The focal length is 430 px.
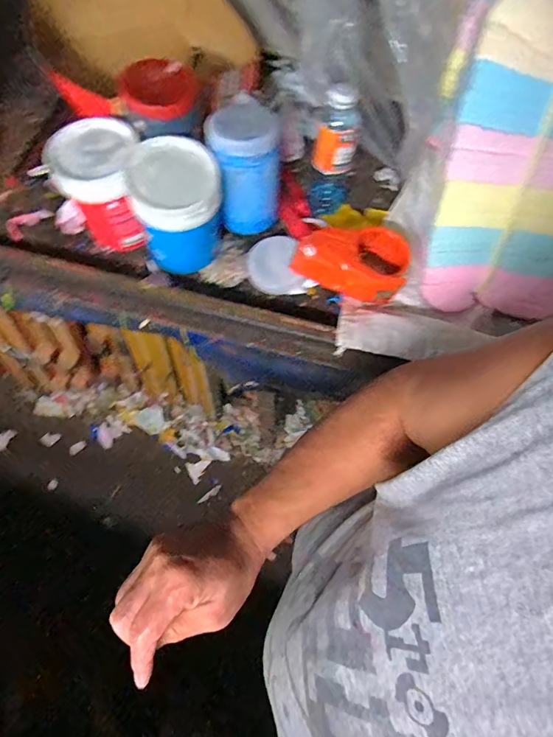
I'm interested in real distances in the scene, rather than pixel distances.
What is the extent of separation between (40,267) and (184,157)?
255 millimetres

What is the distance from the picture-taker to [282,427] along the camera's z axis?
4.708 ft

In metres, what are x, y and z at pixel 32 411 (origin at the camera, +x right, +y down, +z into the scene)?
(-0.825, 0.146, 1.463)

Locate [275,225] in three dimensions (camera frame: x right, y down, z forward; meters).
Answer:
(-0.002, -0.226, 0.682)

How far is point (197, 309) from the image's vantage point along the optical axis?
2.016 feet

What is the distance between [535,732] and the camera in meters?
0.194

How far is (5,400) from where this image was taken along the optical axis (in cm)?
143.9

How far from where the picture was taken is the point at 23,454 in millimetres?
1443

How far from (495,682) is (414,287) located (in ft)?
1.605

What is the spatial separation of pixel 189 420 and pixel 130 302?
0.904 meters

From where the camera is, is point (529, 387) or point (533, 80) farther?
point (533, 80)

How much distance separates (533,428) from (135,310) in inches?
21.47

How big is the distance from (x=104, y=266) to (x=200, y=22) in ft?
1.627

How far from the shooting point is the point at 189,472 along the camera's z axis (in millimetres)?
1424

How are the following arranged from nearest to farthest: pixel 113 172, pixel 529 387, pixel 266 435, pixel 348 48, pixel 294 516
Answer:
1. pixel 529 387
2. pixel 294 516
3. pixel 113 172
4. pixel 348 48
5. pixel 266 435

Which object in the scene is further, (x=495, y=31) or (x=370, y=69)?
(x=370, y=69)

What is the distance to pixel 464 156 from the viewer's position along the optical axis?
0.493m

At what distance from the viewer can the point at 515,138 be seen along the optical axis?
468mm

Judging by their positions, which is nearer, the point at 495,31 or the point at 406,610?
the point at 406,610

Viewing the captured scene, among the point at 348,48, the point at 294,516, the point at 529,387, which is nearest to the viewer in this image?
the point at 529,387

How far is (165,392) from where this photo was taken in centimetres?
123.7

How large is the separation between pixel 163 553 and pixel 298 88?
0.728 m

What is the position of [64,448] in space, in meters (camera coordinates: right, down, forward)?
(-0.727, 0.274, 1.483)
